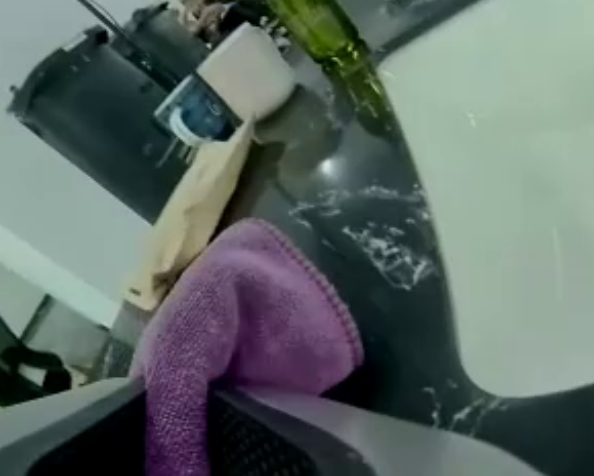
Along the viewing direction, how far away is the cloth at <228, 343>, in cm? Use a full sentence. Looking through the camera, the cloth at <228, 343> is about 9.9cm away.
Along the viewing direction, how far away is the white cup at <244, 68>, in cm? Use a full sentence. Looking through the camera, the white cup at <244, 68> is about 31.4cm away.
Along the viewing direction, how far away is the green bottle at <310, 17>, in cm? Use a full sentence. Looking through the camera, the green bottle at <310, 17> is about 28.6cm away.
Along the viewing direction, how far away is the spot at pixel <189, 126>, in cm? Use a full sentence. Looking through the camera, the spot at pixel <189, 126> is about 34.4cm away.
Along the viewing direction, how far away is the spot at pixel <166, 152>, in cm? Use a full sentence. Looking through the camera, the spot at pixel <166, 152> is about 102.7cm away.
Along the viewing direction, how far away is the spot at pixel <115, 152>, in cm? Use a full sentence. Looking through the camera, the spot at pixel <115, 152> is about 88.6cm away.
